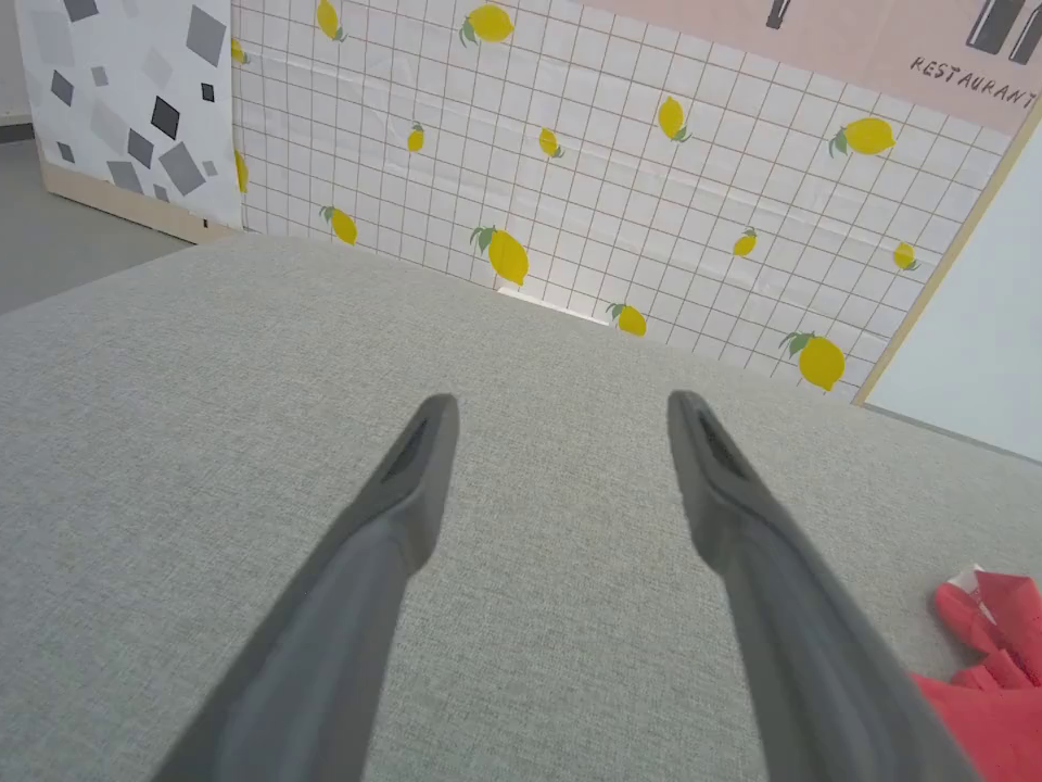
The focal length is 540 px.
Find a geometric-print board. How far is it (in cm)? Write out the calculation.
Pixel: (627, 215)
Opposite edges: (235, 64), (935, 265)
Span in the image = sqrt((935 - 235)**2 + (265 - 64)**2) = 728 px
True span ~ 115.6 cm
Depth = focal length * true span / span in the image = 540 * 115.6 / 728 = 85.7 cm
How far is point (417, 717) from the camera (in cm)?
17.3
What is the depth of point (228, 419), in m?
0.261
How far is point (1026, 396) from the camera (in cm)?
97.2
